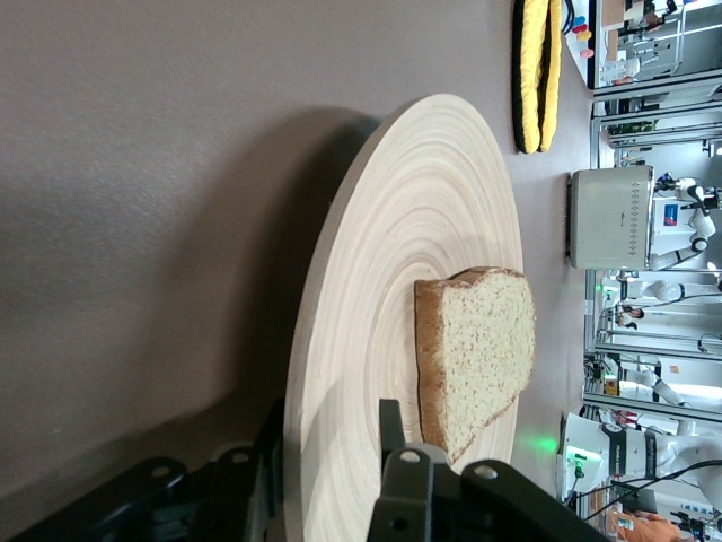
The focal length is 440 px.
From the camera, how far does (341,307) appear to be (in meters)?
0.169

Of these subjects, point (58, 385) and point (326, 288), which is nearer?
point (58, 385)

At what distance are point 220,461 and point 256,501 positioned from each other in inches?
1.00

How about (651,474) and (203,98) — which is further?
(651,474)

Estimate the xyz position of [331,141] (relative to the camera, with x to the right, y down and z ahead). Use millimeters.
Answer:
(-16, -66, 215)

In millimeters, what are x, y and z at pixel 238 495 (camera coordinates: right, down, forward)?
(-28, 49, 96)

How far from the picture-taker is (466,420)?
288mm

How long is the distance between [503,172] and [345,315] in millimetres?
199

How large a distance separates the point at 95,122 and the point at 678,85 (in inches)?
71.34

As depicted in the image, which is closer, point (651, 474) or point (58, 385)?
point (58, 385)

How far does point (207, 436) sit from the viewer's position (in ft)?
0.511

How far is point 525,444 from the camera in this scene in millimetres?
696

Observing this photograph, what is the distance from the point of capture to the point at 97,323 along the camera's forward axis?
12.2cm

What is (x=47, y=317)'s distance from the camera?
11.2cm

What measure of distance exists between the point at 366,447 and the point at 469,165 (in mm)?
179

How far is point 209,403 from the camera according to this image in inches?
6.15

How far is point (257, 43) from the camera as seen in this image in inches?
6.74

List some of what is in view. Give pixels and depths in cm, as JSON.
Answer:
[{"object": "toast", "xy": [480, 351], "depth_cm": 30.0}, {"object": "plate", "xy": [384, 283], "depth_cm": 22.7}]
